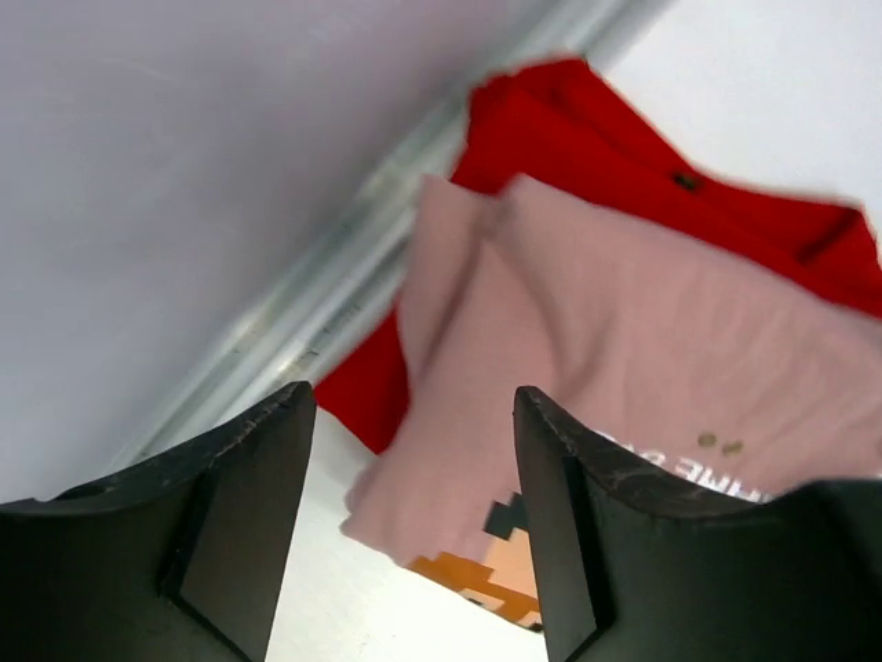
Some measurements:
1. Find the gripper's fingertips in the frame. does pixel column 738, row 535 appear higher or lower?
lower
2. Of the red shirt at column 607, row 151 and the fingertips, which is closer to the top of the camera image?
the red shirt at column 607, row 151
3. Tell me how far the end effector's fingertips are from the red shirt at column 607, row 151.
7.1 in
